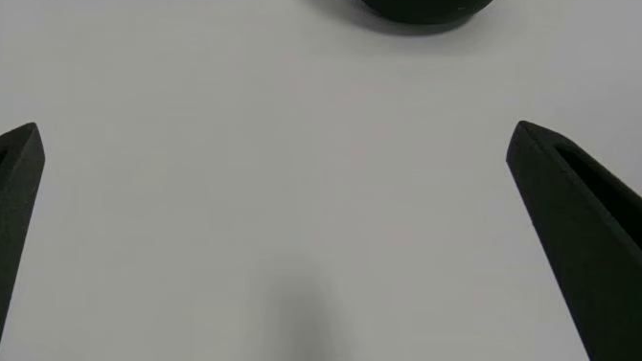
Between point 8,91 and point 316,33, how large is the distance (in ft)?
0.482

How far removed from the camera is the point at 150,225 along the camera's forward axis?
0.218 meters

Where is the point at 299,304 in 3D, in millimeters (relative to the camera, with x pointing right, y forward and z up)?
(-8, 200, -40)

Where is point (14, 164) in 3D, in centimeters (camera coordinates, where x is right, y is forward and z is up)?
(-5.2, 9.8, 0.3)

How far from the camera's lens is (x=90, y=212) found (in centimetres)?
22.0

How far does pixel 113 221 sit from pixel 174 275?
0.034 m

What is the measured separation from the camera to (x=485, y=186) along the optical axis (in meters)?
0.239

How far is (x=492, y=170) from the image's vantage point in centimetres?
24.4

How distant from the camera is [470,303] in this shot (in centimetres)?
20.5

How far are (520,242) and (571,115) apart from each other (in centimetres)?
7.4

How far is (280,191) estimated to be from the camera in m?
0.232

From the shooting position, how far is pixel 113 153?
0.788 ft

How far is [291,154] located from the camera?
9.63 inches

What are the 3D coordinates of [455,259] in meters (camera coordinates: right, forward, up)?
(0.044, 0.216, -0.027)

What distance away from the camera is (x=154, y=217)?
22.0cm

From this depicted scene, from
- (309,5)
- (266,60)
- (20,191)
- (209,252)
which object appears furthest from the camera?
(309,5)

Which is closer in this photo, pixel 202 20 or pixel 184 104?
pixel 184 104

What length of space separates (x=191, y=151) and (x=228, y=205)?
3.2 cm

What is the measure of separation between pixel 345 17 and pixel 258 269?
15.4 centimetres

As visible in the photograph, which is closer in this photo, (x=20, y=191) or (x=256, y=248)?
(x=20, y=191)

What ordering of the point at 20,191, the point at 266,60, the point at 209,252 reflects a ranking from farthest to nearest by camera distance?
1. the point at 266,60
2. the point at 209,252
3. the point at 20,191

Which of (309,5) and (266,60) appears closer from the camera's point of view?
(266,60)

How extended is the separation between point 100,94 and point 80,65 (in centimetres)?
2.5
